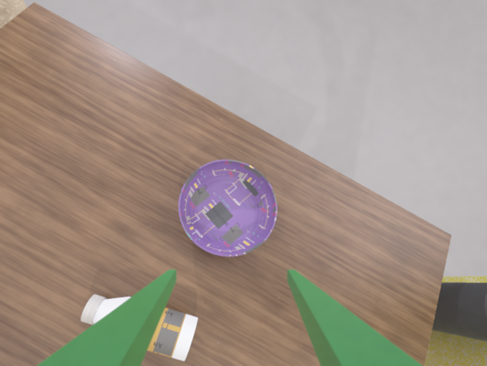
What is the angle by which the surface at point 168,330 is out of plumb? 77 deg
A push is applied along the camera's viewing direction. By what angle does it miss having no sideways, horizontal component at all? 21 deg
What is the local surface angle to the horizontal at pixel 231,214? 0 deg
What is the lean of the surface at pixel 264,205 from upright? 40 deg
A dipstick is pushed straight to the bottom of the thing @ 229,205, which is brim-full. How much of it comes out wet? 34mm
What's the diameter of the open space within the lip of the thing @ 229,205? 130mm
